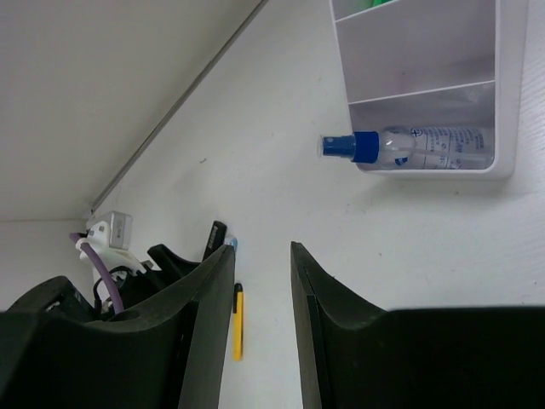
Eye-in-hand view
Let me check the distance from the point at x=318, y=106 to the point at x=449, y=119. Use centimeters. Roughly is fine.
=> Just about 17 centimeters.
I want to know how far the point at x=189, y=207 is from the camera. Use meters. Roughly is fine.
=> Maybe 0.54 meters.
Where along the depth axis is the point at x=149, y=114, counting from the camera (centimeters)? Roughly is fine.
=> Approximately 61 centimeters.
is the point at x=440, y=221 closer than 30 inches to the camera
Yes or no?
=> Yes.
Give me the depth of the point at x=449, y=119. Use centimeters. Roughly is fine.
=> About 23 centimeters.
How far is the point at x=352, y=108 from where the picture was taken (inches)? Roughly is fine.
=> Close to 10 inches.
